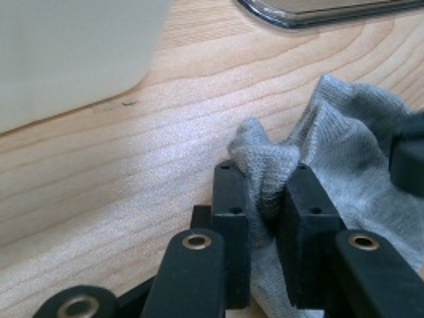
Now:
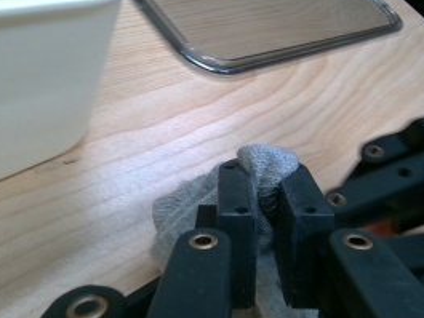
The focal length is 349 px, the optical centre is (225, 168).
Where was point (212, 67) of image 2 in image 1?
[273, 20]
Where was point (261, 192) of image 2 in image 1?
moved
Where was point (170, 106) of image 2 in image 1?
[230, 56]
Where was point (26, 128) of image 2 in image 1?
[92, 55]
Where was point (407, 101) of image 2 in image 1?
out of view
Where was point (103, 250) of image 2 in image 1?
[161, 196]
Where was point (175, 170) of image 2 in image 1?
[235, 122]
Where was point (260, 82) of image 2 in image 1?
[323, 40]
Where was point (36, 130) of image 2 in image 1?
[101, 59]
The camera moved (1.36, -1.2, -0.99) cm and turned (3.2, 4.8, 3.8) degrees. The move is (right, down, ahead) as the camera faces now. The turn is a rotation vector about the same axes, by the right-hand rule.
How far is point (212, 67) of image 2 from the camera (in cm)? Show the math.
Same point in image 1: (273, 20)
Lens distortion: small
Without the rotation = (273, 20) rotated by (-3.2, -4.8, -3.8) degrees = (234, 42)
Shift in y = 42 - 67 = -25 px
Pixels from centre = 42 - 168 = -126 px
Depth = (focal length * move down - pixels from centre * move ahead) / shift = (349 * (-1.2) - (-126) * (-0.99)) / (-25) = (-418.8 - 124.74) / (-25) = -543.54 / (-25) = 21.7 cm
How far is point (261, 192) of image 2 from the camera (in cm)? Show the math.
Same point in image 1: it moved, so can't triangulate
Depth ≈ 9.3 cm
